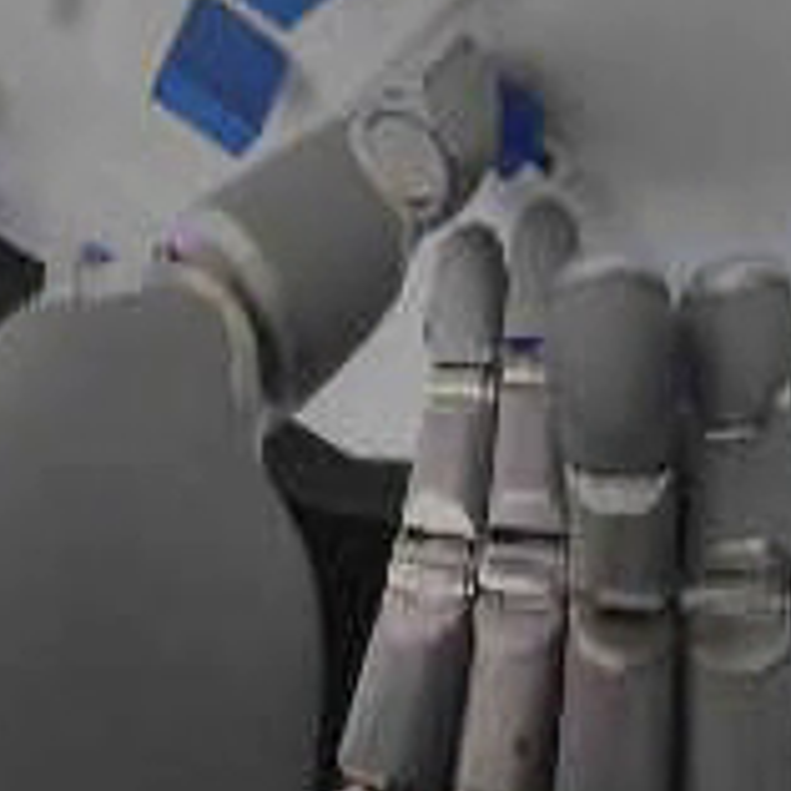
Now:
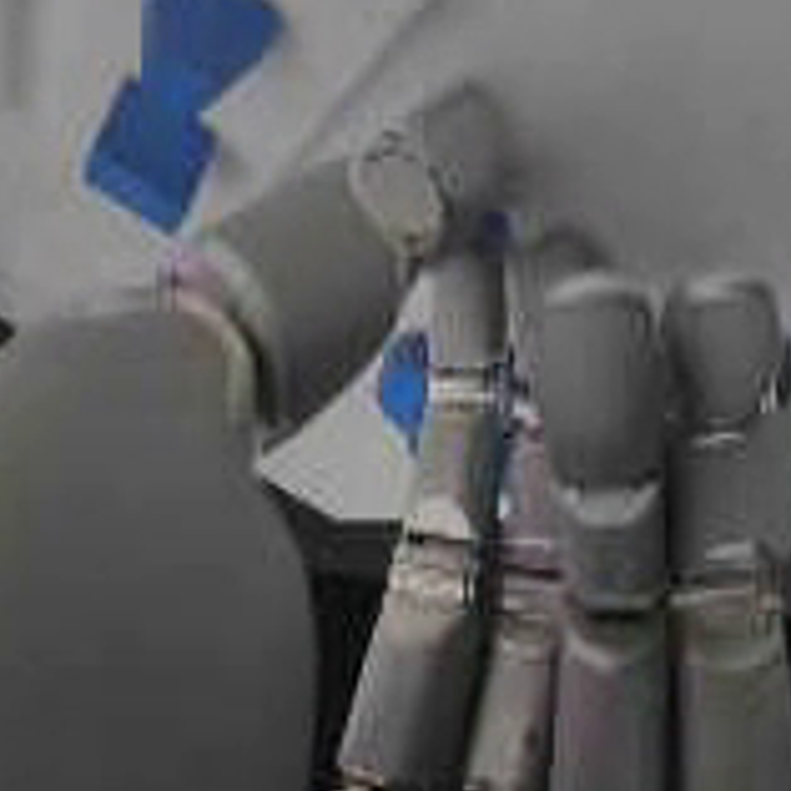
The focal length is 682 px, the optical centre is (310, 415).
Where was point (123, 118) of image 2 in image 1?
[198, 34]
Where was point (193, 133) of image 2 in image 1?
[271, 53]
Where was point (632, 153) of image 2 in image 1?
[715, 93]
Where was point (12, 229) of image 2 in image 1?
[49, 158]
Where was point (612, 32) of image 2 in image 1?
out of view
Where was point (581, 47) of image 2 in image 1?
out of view
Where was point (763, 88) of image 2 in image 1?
out of view
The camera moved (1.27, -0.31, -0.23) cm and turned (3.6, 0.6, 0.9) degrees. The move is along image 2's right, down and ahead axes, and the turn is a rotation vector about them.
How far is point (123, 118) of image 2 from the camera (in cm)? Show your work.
Same point in image 1: (198, 34)
Lens distortion: too large to triangulate
Depth ≈ 12.2 cm
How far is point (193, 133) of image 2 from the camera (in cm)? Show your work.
Same point in image 1: (271, 53)
Lens distortion: too large to triangulate
Depth ≈ 12.7 cm
